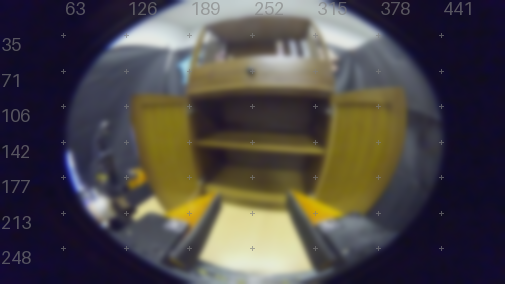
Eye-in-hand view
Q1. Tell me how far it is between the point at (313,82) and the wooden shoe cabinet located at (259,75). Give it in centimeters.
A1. 17.7

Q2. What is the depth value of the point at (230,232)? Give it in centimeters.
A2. 41.2

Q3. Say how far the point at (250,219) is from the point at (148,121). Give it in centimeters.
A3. 61.2

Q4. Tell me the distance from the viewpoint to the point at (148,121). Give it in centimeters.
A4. 28.2

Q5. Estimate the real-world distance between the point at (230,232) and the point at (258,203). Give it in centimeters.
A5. 25.0

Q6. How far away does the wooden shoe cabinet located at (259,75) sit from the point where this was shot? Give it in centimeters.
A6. 36.0

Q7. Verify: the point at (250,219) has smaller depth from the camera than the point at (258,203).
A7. Yes.

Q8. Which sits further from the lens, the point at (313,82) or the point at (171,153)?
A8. point at (171,153)

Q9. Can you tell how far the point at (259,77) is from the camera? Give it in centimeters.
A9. 36.2

